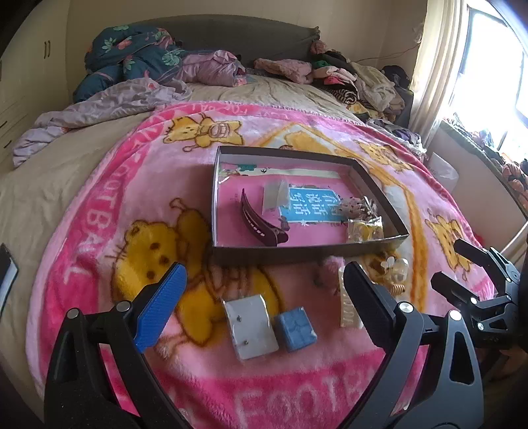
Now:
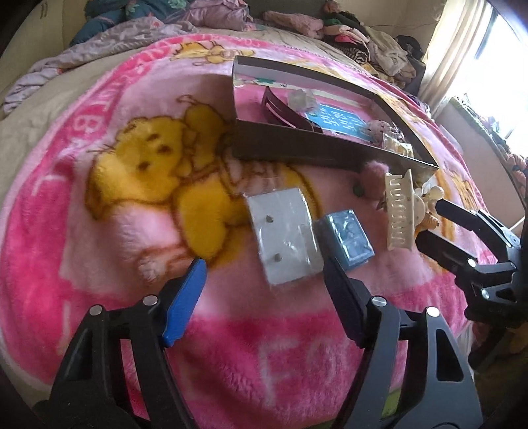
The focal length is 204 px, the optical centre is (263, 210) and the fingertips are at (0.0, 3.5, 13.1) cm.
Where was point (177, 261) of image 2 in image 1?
[181, 344]
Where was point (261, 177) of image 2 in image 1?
[236, 283]
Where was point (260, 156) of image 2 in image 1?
[235, 264]
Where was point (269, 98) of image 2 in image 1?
[244, 205]
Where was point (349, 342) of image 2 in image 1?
[301, 394]
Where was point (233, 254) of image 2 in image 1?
[216, 340]
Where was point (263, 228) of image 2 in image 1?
[235, 324]
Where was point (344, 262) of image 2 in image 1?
[289, 348]
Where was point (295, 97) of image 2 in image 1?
[269, 192]
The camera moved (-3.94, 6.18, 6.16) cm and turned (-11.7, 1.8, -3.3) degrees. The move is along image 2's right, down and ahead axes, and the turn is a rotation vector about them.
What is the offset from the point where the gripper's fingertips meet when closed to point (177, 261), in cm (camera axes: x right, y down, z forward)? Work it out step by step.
Same point in image 1: (181, 344)
Lens distortion: too large to triangulate
Depth by eye: about 11.1 cm
Right of the camera: about -5.1 cm
Down from the camera: about 3.0 cm
From the fingertips = (right, down, depth) - fingertips = (-5.1, 3.0, 11.1) - (0.0, 3.5, 13.1) = (-5.1, -0.5, -2.0) cm
Would the fingertips close on that exact spot? no
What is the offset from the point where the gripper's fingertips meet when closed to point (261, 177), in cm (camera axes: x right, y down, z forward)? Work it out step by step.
Same point in image 1: (236, 283)
Lens distortion: too large to triangulate
Depth by eye: about 17.1 cm
Right of the camera = (x - centre x) * depth / focal length = (261 - 263) * 17.1 / 204 = -0.2 cm
Down from the camera = (y - centre y) * depth / focal length = (177 - 210) * 17.1 / 204 = -2.8 cm
From the fingertips = (right, down, depth) - fingertips = (-0.2, -2.8, 17.1) - (0.0, 3.5, 13.1) = (-0.2, -6.3, 4.0) cm
Would the fingertips close on that exact spot? no
